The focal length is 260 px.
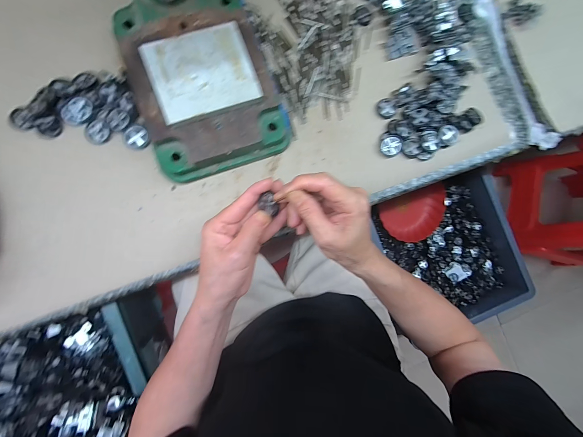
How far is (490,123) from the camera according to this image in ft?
1.209

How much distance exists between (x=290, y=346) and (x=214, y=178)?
0.853ft

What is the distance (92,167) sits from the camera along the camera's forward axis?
0.312 metres

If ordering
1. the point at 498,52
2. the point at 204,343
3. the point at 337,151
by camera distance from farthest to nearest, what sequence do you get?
the point at 498,52, the point at 337,151, the point at 204,343

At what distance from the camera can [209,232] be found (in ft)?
0.836

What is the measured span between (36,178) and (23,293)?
13.3 centimetres

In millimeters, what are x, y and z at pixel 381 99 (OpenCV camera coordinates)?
(125, -164, 356)

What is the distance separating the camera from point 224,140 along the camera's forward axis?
292 mm

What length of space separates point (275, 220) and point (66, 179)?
0.829ft

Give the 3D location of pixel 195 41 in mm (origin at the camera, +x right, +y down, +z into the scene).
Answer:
(-107, -196, 285)

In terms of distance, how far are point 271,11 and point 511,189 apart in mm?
1175

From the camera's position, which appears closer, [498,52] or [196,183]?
[196,183]

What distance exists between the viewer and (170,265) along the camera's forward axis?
327 millimetres

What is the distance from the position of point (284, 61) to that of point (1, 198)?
377mm

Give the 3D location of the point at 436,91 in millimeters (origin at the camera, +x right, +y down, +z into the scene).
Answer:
(195, -171, 347)

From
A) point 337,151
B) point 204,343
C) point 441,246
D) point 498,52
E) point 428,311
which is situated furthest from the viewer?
point 441,246

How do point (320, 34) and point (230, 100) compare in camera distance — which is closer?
point (230, 100)

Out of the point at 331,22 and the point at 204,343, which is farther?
the point at 331,22

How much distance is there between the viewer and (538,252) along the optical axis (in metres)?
1.112

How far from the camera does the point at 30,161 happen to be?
296 millimetres

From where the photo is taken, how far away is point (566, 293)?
3.718 ft

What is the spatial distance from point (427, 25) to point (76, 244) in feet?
1.776

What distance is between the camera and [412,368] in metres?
0.454
